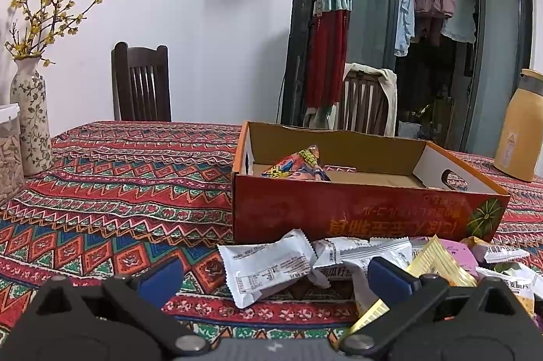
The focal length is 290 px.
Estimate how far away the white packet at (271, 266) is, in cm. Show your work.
Actual size ≈ 7.0 cm
Edge pixels: (226, 278), (315, 256)
Size in pixels = √((315 − 226)² + (278 − 256)²) = 92 px
Depth = focal length × actual size / size in pixels = 290 × 7.0 / 92 = 22.1 cm
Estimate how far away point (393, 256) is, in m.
0.203
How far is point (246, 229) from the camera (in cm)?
26.6
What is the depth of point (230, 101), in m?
1.905
